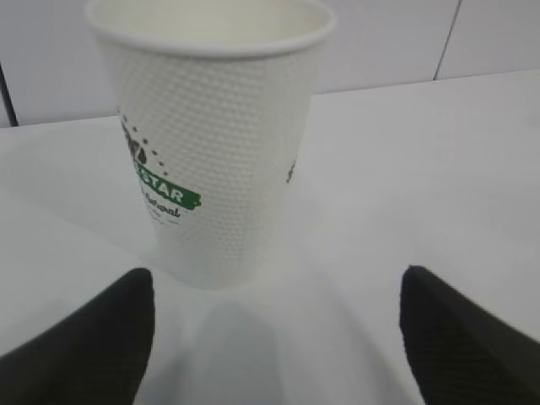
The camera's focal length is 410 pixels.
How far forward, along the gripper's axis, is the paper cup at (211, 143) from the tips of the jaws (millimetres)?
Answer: 32 mm
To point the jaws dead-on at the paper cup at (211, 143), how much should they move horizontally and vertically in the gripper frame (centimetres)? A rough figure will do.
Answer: 2 cm left, 4 cm up
